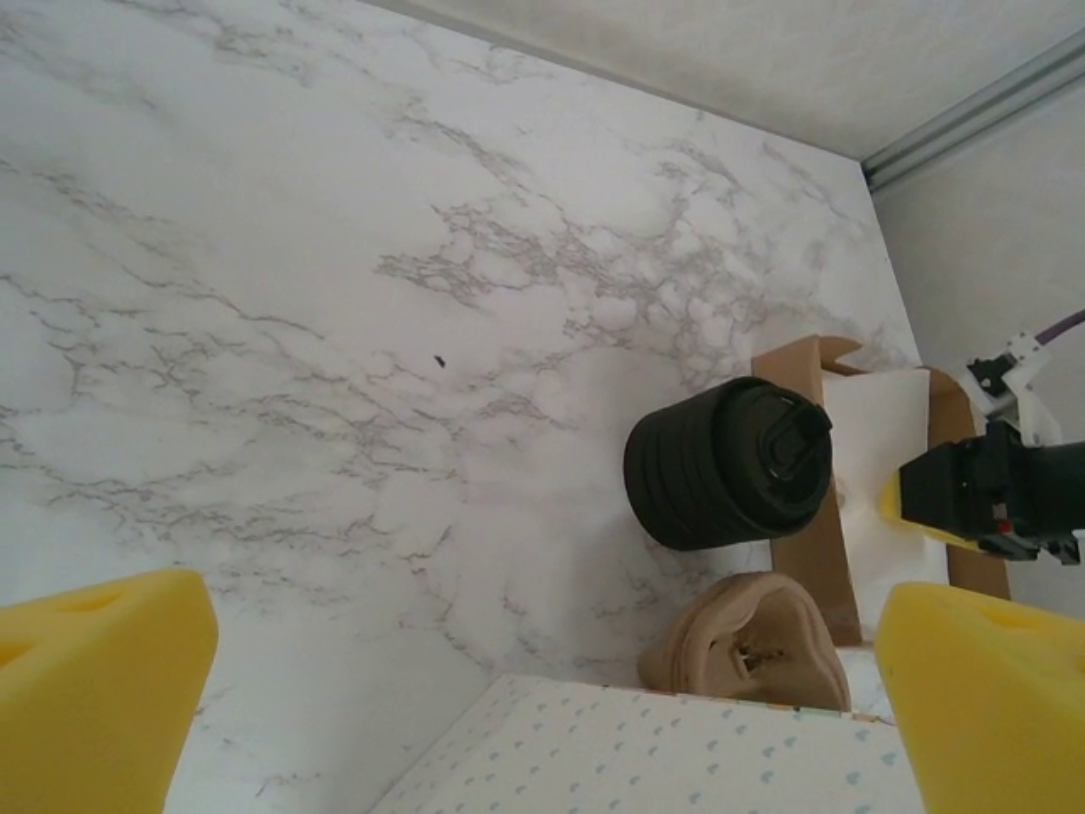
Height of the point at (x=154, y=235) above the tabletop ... 0 mm
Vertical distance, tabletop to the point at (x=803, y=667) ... 54 mm
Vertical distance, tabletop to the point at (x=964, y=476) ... 102 mm
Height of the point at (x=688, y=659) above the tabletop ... 58 mm
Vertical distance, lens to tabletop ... 297 mm
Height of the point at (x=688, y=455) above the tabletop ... 55 mm
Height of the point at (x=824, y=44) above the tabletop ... 79 mm
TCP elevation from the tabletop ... 214 mm
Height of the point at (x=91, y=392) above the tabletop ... 0 mm
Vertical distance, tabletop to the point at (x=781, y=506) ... 84 mm
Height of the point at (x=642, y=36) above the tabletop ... 24 mm
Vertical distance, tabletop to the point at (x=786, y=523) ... 79 mm
